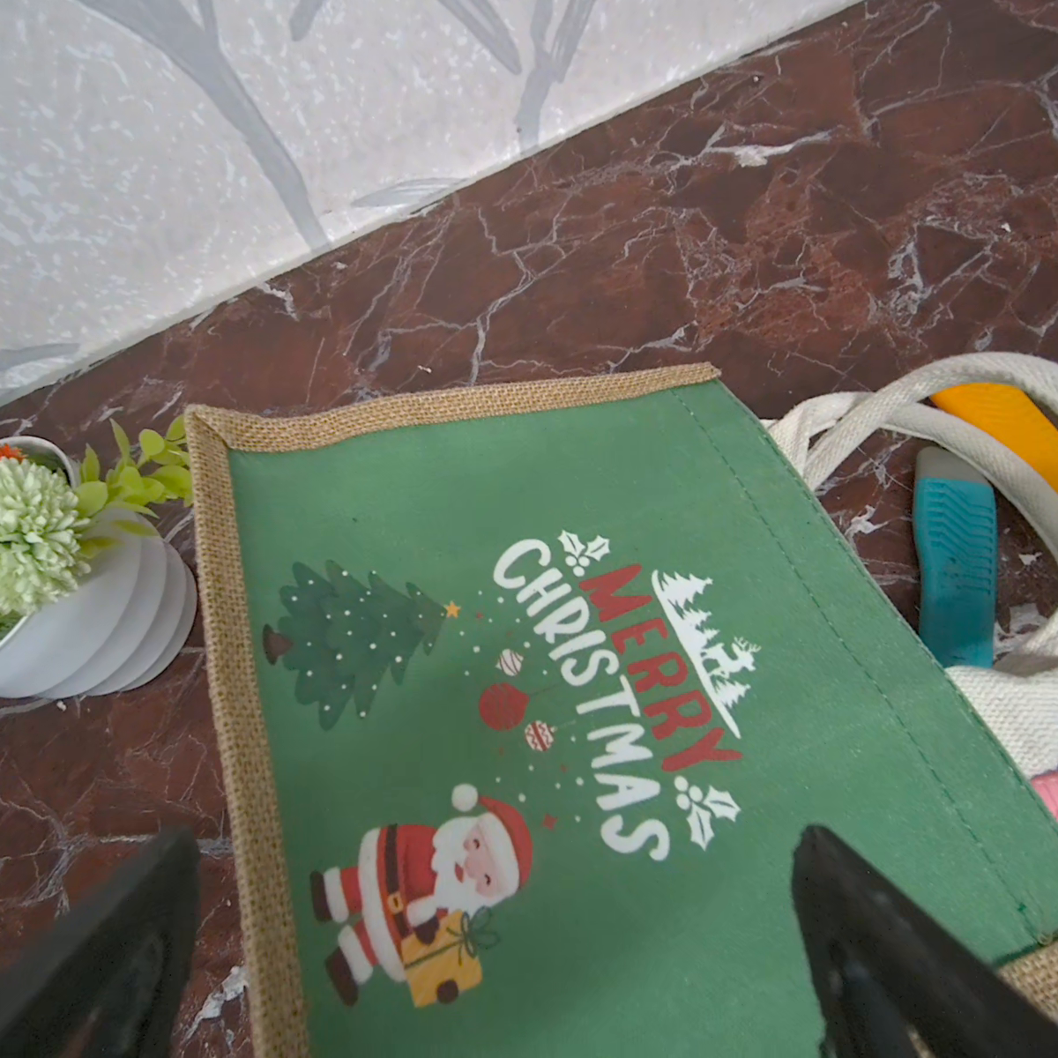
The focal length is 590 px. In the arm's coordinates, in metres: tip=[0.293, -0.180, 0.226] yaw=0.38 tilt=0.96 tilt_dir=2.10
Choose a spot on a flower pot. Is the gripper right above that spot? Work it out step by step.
Flower pot: pixel (101, 641)
Where the gripper would land: (552, 855)
Gap right in the image ≈ -0.251 m
Gap up in the image ≈ 0.095 m
Image right, in the arm's axes = (cos(yaw), sin(yaw)) = (cos(0.38), sin(0.38)) = (0.929, 0.371)
Image up, in the arm's axes = (-sin(yaw), cos(yaw)) = (-0.371, 0.929)
Move = gap right * image right + gap up * image up = -0.251 * (0.929, 0.371) + 0.095 * (-0.371, 0.929) = (-0.268, -0.005) m
New position = tip + move = (0.293, -0.180) + (-0.268, -0.005) = (0.025, -0.185) m
Distance to move = sqrt((-0.268)^2 + (-0.005)^2) = 0.268 m
Lined up (within 0.02 m)? 0.268 >= 0.02, so no
